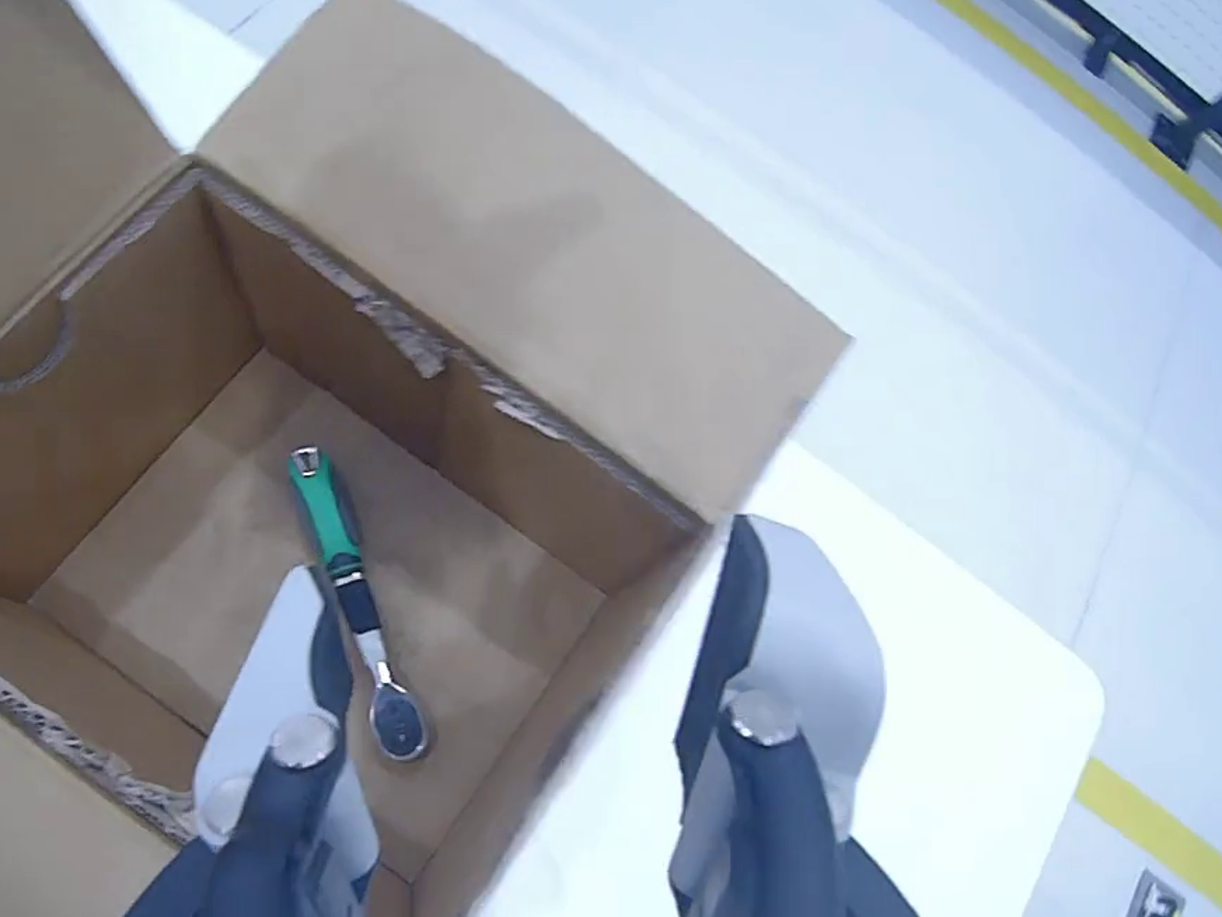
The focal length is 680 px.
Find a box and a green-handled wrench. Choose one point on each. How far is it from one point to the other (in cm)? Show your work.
Box: pixel (21, 358), depth ≈ 28.4 cm
Green-handled wrench: pixel (395, 718), depth ≈ 39.2 cm
Gap across the image ≈ 22.9 cm
Depth gap = 39.2 - 28.4 = 10.8 cm
Total distance = sqrt(gap across the image^2 + depth gap^2) = sqrt(22.9^2 + 10.8^2) = 25.3 cm
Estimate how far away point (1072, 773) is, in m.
0.490
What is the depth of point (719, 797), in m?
0.081
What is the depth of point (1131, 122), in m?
1.706
